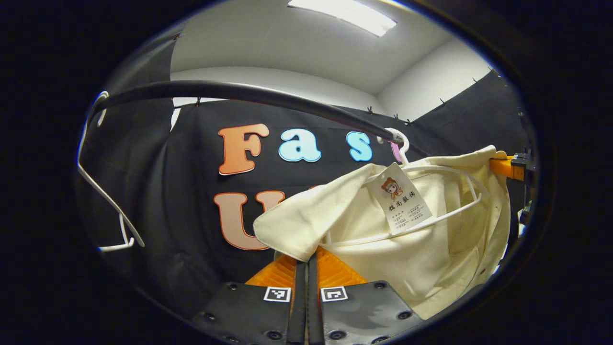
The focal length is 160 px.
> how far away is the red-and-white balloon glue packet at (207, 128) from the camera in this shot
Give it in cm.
I can't find the red-and-white balloon glue packet in this picture.
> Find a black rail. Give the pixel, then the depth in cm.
(249, 93), 10.3 centimeters
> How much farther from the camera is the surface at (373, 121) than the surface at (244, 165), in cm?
Depth-wise, the surface at (373, 121) exceeds the surface at (244, 165) by 41.6 centimeters.
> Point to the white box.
I don't see any white box in this image.
